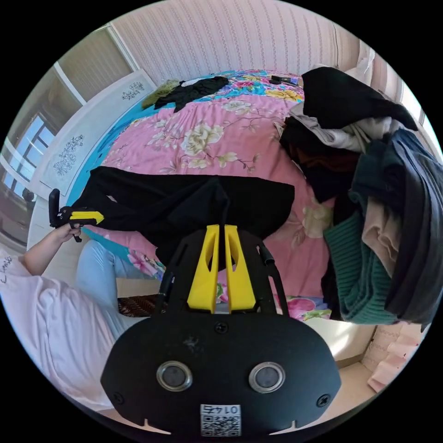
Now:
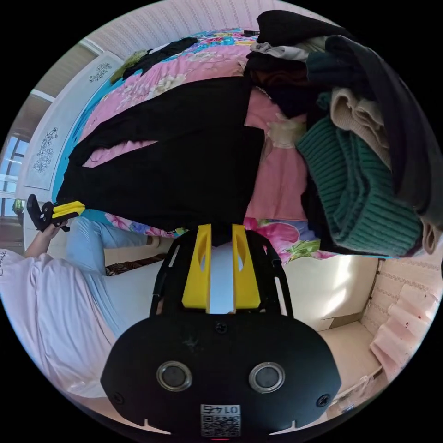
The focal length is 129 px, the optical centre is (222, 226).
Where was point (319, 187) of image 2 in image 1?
[337, 276]
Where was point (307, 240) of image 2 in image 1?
[320, 309]
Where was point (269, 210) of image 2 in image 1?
[295, 289]
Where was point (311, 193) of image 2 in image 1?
[330, 277]
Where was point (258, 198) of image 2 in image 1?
[288, 280]
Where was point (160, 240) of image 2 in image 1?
hidden
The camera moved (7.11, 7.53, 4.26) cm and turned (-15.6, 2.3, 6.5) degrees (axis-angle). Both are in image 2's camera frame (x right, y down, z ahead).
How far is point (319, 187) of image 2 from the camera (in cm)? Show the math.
Same point in image 1: (337, 276)
Lens distortion: too large to triangulate
Depth by eye: about 15.5 cm
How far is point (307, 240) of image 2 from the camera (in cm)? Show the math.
Same point in image 1: (320, 309)
Lens distortion: too large to triangulate
Depth by eye: about 21.8 cm
